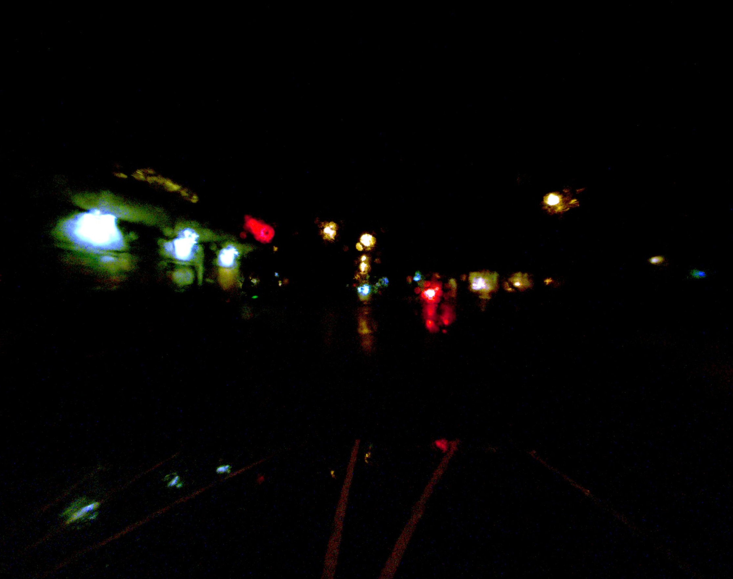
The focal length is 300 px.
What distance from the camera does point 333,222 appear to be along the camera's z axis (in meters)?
46.0

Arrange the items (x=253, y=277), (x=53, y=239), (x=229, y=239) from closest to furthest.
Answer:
(x=53, y=239)
(x=229, y=239)
(x=253, y=277)

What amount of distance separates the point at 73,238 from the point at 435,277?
3467 cm

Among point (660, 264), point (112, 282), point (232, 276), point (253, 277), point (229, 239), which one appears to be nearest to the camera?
point (112, 282)

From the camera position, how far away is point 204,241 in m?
12.4

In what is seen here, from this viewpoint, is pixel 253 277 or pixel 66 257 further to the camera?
pixel 253 277

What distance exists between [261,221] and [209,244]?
2589 cm

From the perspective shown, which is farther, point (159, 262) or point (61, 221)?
point (159, 262)

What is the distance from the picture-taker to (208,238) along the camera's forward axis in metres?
11.8

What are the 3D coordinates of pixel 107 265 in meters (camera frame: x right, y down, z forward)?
(-7.36, -0.67, 8.29)

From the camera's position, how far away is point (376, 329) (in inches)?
438

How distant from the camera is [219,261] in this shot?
48.9 feet

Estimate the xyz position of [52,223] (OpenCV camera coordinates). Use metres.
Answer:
(-7.33, -1.54, 6.77)

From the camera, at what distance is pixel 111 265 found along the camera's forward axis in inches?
331

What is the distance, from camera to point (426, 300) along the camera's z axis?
2595cm

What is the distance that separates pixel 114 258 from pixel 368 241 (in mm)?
42226

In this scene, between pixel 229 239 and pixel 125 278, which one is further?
pixel 229 239

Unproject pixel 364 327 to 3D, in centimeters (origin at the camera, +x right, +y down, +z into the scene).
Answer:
(-7, 149, 1174)

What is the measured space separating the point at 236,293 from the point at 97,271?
9.11 meters

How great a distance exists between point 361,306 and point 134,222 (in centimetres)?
1516

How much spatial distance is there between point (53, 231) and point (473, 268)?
31735 mm

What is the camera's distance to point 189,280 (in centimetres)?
1232

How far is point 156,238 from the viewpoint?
10.3 metres
